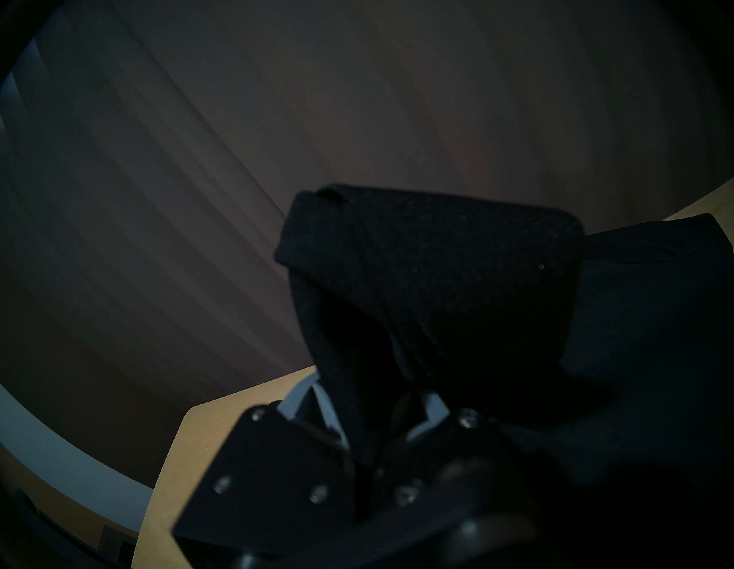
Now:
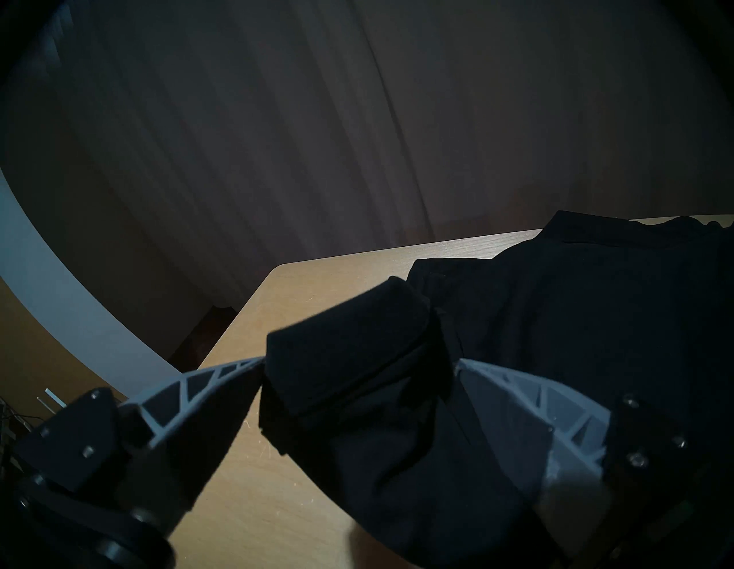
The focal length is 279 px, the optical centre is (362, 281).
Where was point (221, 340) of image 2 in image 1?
[155, 494]
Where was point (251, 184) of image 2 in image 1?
[183, 302]
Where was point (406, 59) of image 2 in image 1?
[275, 166]
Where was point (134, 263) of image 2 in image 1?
[105, 394]
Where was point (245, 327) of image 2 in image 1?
[168, 480]
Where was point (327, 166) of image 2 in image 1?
[244, 272]
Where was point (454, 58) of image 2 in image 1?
[315, 152]
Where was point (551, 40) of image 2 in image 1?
[396, 101]
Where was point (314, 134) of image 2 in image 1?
[222, 248]
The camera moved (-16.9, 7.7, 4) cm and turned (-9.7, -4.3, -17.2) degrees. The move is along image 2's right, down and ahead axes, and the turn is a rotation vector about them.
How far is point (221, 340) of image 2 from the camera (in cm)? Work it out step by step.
Match in image 1: (155, 494)
Lens distortion: too large to triangulate
Depth ~ 35.9 cm
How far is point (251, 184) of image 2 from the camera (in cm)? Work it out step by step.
Match in image 1: (183, 302)
Lens distortion: too large to triangulate
Depth ~ 105.6 cm
